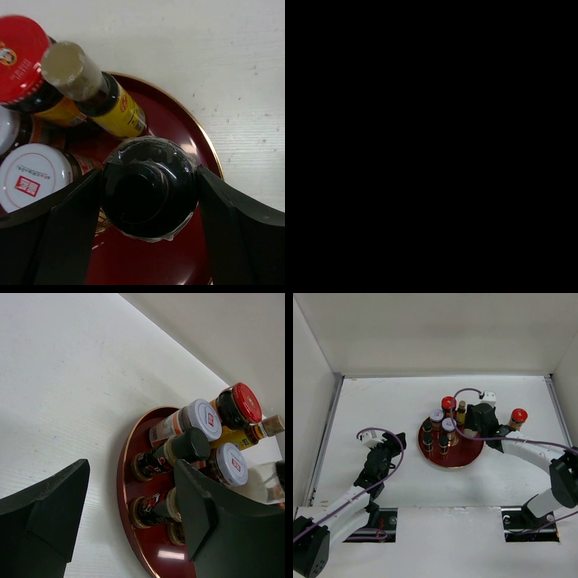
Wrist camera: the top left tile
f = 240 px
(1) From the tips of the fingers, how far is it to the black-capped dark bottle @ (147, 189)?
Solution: 1.6 inches.
